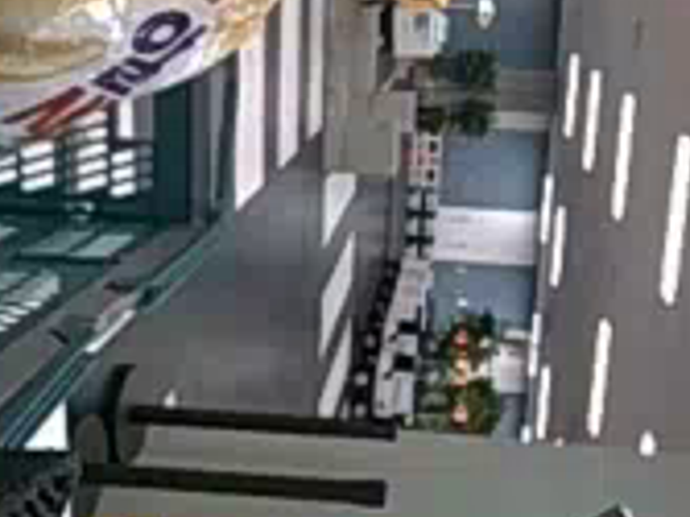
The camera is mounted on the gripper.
closest to cam between the spot at pixel (x=369, y=498) and the spot at pixel (x=683, y=494)? The spot at pixel (x=369, y=498)
closest to cam between the spot at pixel (x=134, y=59) and the spot at pixel (x=580, y=196)? The spot at pixel (x=134, y=59)
closest to cam between the spot at pixel (x=291, y=357) and the spot at pixel (x=609, y=97)? The spot at pixel (x=291, y=357)
Find the distance between the spot at pixel (x=394, y=361) and the camera. In feet, please. 32.3 feet
